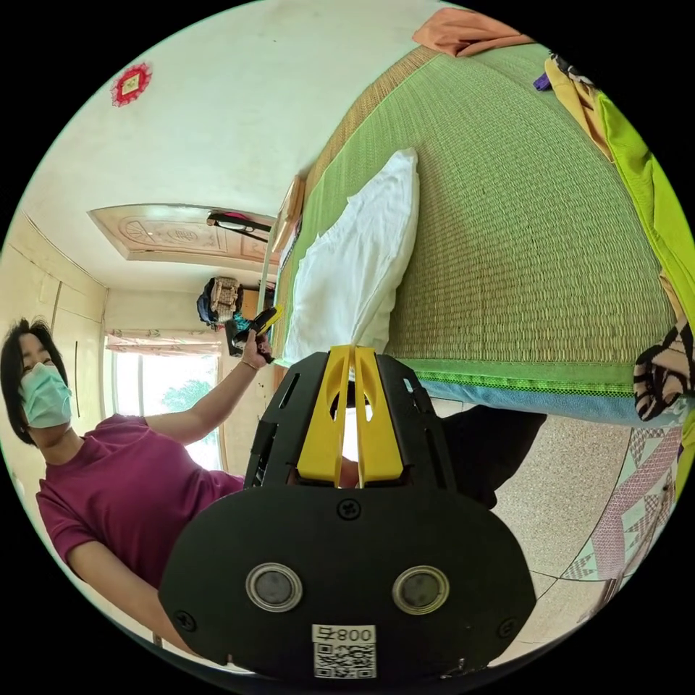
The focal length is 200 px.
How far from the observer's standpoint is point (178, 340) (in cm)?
228.4

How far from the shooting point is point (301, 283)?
2.105 feet

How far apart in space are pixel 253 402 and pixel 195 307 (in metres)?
1.68

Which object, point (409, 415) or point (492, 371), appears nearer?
point (409, 415)

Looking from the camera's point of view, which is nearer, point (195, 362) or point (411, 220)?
point (411, 220)

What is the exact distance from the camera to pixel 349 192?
0.42 m

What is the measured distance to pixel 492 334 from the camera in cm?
14.8

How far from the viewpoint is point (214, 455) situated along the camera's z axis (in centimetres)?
268.3

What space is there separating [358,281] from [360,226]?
0.12 metres

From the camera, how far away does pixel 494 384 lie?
14.5cm

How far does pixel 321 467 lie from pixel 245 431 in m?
3.42

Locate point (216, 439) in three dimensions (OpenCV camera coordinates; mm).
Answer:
(-2160, 1374, 2698)

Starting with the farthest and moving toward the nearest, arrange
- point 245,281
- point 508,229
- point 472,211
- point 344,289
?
point 245,281
point 344,289
point 472,211
point 508,229

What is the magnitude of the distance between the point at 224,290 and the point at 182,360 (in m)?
1.43

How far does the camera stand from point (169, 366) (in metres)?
2.37

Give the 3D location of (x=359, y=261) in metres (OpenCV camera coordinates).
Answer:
(0.017, -0.161, 0.336)

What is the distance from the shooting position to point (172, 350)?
7.382 feet

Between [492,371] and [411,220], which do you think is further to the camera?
[411,220]

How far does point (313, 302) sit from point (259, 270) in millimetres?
1937

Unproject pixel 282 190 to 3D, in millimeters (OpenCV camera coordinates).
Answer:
(-394, -960, 928)

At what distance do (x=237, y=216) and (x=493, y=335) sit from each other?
161.4 cm

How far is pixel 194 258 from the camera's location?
5.358 feet

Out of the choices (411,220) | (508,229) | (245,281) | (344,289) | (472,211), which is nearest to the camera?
(508,229)
